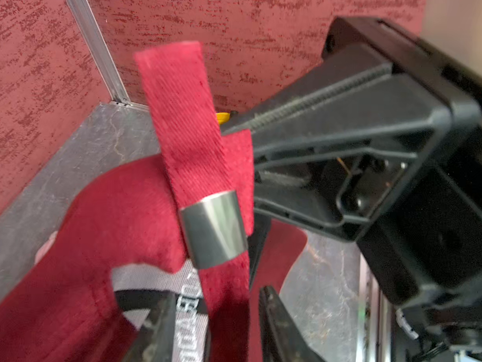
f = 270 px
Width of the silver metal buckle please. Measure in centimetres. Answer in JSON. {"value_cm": 1.8}
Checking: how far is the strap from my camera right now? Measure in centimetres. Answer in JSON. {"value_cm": 7.5}
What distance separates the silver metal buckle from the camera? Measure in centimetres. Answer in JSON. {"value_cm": 7.9}
